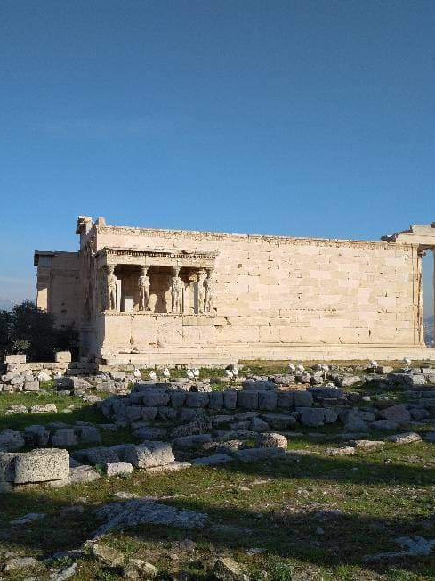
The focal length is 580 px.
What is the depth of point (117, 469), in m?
7.699
